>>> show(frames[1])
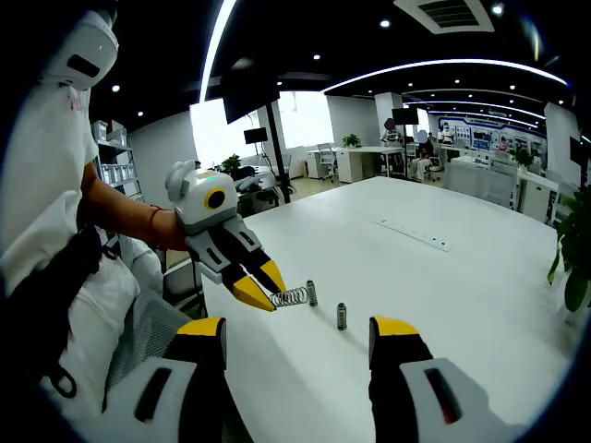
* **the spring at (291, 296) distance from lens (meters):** 0.185
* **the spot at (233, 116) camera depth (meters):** 1.005
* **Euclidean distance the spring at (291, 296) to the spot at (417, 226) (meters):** 0.539
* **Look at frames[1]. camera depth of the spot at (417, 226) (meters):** 0.548
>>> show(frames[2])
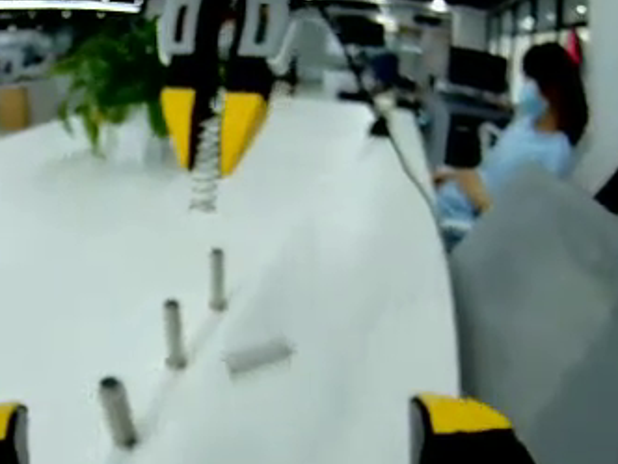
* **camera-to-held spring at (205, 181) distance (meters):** 0.215
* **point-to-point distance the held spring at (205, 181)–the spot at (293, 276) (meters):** 0.210
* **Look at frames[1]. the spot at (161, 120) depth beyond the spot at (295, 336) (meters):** 2.788
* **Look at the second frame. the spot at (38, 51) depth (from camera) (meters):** 4.358
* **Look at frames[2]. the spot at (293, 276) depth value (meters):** 0.407
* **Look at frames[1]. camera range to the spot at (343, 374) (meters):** 0.216
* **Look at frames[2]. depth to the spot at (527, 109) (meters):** 1.036
